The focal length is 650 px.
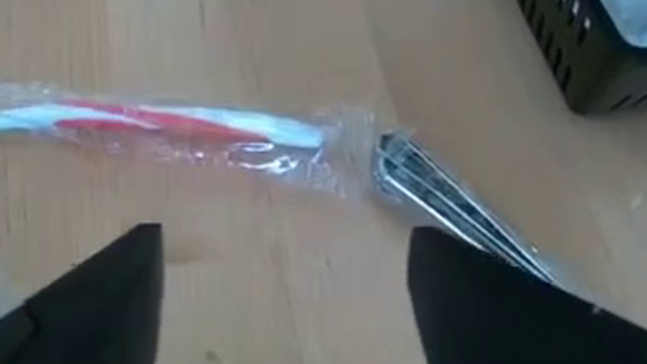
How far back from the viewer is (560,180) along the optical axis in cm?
21.0

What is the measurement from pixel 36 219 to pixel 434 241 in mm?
141

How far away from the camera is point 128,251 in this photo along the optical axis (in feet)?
0.293

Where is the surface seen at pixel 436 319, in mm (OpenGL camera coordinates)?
(16, -20, -99)

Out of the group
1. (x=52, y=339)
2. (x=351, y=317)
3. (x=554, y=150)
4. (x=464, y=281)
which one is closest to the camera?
(x=52, y=339)

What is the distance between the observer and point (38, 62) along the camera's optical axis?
220 mm

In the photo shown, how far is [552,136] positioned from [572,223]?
30mm

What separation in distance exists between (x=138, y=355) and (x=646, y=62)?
14.7cm

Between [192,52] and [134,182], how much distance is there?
2.10 inches

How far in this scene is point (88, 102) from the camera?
0.202 m

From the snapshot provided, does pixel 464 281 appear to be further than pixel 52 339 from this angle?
Yes

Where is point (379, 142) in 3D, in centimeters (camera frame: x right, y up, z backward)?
(1.6, 1.2, -19.9)

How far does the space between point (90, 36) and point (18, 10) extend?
0.033 meters

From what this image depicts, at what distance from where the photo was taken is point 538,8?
0.215 m

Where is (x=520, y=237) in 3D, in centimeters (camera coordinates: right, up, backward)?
(5.7, -1.6, -20.0)

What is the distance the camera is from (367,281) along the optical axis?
0.192 m

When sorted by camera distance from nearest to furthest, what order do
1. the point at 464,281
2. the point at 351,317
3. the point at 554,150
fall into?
the point at 464,281, the point at 351,317, the point at 554,150

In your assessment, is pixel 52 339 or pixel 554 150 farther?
pixel 554 150

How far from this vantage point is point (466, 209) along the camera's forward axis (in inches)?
7.45

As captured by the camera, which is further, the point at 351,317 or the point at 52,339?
the point at 351,317

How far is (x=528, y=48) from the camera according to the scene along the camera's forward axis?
9.09 inches

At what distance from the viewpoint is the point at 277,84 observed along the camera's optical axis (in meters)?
0.220
